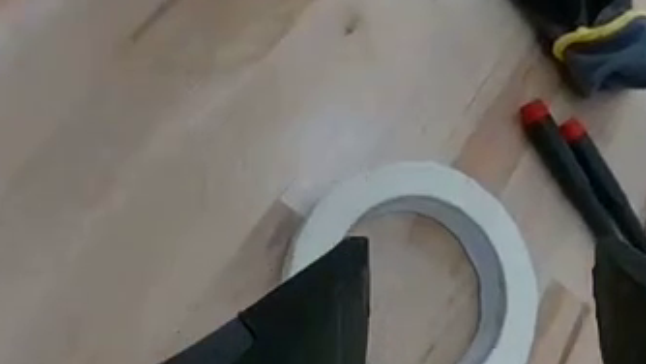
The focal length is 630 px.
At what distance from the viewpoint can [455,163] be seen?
307 mm

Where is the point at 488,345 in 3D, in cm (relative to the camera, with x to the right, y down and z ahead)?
(7.3, 7.2, 27.0)

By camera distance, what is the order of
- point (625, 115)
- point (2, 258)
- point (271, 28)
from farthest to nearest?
point (625, 115) → point (271, 28) → point (2, 258)

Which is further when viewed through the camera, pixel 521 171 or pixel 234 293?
pixel 521 171

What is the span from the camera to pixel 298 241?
0.846 feet

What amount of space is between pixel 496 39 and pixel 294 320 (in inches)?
11.64

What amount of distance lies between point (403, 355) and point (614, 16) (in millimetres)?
206

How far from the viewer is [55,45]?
0.270m

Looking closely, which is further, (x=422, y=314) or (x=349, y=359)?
(x=422, y=314)

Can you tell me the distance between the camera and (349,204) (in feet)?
0.874

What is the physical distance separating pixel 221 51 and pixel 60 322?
127mm

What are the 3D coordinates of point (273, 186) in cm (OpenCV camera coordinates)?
(-2.0, 0.2, 27.8)

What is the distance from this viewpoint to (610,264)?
0.090 meters

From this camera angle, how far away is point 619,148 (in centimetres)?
34.1

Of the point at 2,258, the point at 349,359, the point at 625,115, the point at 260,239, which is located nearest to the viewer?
the point at 349,359

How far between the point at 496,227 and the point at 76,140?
0.180 metres

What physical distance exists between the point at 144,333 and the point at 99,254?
3.4 cm

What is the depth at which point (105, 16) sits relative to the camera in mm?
279

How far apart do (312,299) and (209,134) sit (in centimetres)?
20.5

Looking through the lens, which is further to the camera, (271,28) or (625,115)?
(625,115)

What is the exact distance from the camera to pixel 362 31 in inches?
12.32

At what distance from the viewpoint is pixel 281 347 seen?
0.224 ft

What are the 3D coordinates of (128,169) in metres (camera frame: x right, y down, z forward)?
(-0.075, -0.005, 0.264)
